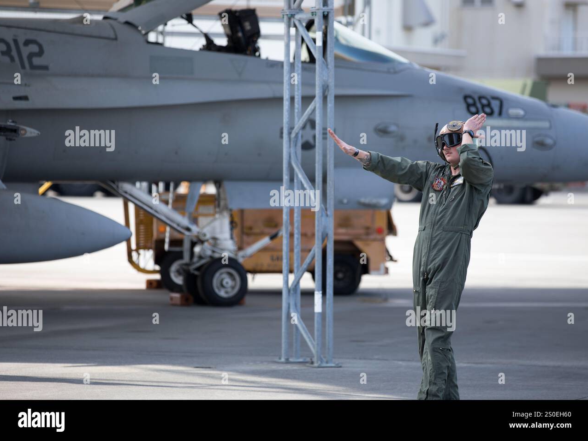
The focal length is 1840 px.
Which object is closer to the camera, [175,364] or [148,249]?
[175,364]

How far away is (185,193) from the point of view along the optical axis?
3066 centimetres

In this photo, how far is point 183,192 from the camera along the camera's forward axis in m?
42.1

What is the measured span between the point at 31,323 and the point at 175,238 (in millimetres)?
8035

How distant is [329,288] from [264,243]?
9.67 m

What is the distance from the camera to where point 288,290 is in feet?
56.2

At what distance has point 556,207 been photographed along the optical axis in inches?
2935

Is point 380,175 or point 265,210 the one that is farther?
point 265,210

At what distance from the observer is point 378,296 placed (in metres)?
29.5

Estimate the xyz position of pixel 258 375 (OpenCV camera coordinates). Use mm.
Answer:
(-292, 1294, 15328)

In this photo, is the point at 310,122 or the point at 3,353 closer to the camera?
the point at 3,353

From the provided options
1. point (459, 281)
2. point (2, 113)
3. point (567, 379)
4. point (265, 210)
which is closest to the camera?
point (459, 281)

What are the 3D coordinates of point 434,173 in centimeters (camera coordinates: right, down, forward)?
(93, -31, 1213)

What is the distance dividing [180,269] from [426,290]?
59.3 feet

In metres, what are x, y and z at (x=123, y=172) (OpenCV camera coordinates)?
(-2.21, -0.62, 23.77)

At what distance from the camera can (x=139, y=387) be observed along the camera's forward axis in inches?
548

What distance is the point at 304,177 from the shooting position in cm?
1686

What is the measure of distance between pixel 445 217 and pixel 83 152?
12006 millimetres

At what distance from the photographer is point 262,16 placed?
3063 centimetres

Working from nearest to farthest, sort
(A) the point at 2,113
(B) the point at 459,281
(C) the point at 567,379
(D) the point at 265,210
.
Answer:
(B) the point at 459,281, (C) the point at 567,379, (A) the point at 2,113, (D) the point at 265,210

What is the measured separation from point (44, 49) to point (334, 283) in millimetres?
8754

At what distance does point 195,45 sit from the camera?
974 inches

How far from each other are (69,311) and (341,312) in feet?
12.4
